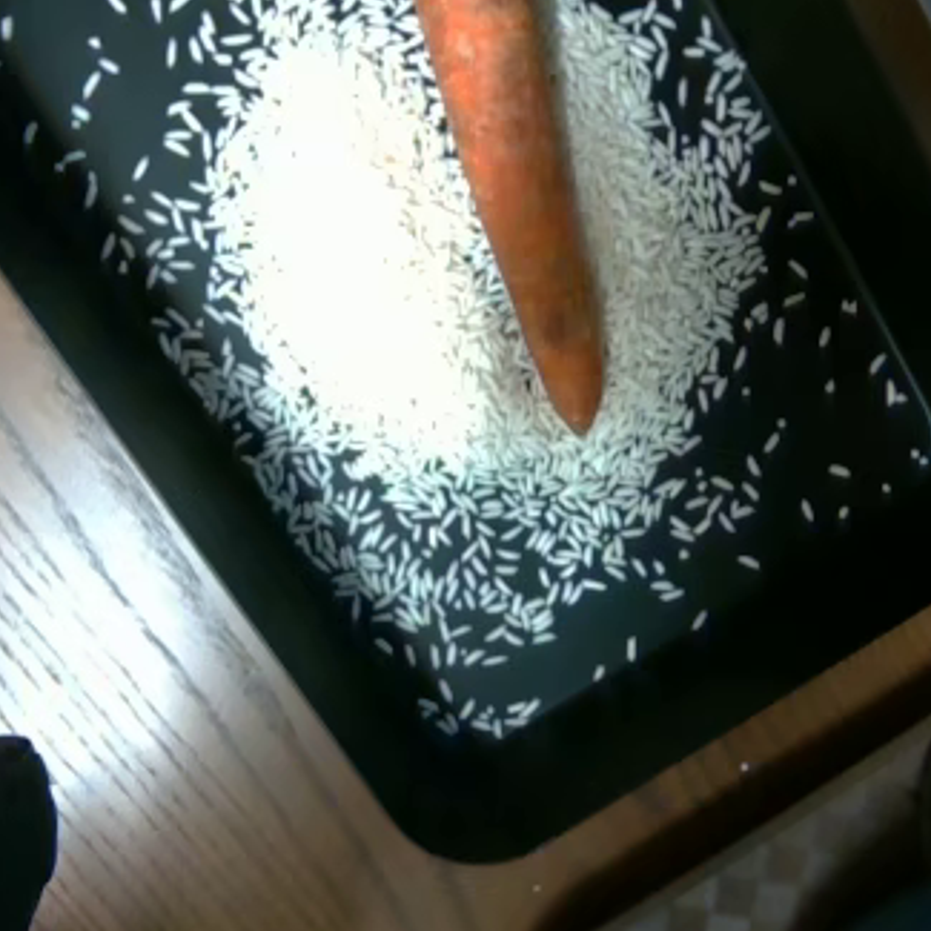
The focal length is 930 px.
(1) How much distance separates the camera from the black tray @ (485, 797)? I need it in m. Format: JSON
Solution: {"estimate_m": 0.250}
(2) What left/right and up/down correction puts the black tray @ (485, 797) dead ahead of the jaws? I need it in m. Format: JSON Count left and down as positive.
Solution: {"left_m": -0.001, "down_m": 0.121}
